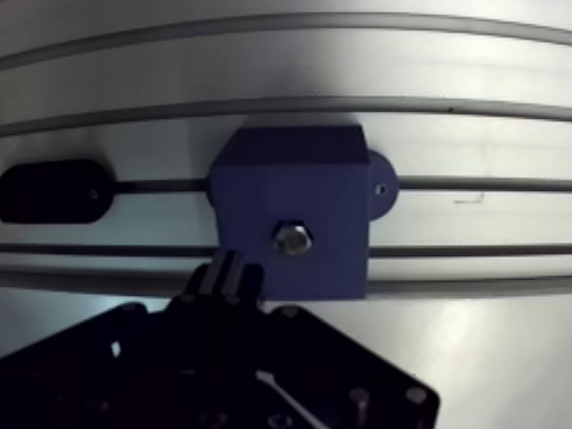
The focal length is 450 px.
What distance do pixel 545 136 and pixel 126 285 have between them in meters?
0.314

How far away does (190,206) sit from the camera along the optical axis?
0.293 metres

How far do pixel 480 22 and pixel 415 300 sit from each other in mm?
188

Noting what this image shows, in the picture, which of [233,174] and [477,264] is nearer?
[233,174]

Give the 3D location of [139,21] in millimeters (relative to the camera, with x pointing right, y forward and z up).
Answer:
(-90, 242, 116)

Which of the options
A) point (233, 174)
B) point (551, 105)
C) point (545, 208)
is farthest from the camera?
point (545, 208)

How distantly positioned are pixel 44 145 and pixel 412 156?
0.251m

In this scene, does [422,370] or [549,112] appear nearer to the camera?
[549,112]

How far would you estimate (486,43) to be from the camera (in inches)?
8.97

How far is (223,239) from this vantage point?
0.719 ft

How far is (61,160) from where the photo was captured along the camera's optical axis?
0.288 m

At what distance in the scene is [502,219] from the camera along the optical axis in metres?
0.274

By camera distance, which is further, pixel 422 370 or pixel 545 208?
pixel 422 370

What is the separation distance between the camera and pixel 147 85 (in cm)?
25.9

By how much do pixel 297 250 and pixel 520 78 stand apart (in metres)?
0.168

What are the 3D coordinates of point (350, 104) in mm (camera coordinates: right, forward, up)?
(38, 258, 66)

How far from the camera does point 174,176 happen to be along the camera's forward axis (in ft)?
0.933

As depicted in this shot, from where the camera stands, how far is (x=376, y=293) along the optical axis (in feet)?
0.991

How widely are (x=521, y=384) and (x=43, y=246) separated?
1.373 feet

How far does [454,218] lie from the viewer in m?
0.278

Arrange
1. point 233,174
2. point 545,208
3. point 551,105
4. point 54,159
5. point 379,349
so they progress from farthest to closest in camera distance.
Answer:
point 379,349 → point 54,159 → point 545,208 → point 551,105 → point 233,174

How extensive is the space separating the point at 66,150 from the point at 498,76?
0.285 meters

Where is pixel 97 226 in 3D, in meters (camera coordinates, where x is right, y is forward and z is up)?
(-0.139, 0.308, -0.008)
